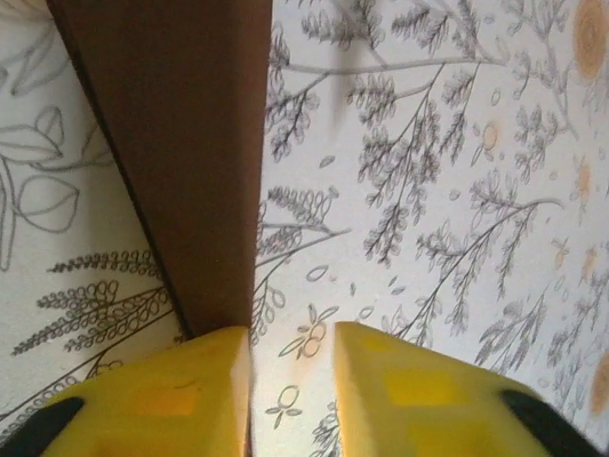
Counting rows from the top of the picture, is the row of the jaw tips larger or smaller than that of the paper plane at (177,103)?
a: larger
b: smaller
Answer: a
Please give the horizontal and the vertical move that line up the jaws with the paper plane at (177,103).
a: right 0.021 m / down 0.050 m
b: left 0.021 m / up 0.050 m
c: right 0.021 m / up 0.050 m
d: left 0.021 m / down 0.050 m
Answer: b
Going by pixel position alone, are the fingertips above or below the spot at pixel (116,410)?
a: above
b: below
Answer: a
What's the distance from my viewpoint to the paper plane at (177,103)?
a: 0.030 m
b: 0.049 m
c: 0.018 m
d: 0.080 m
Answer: d
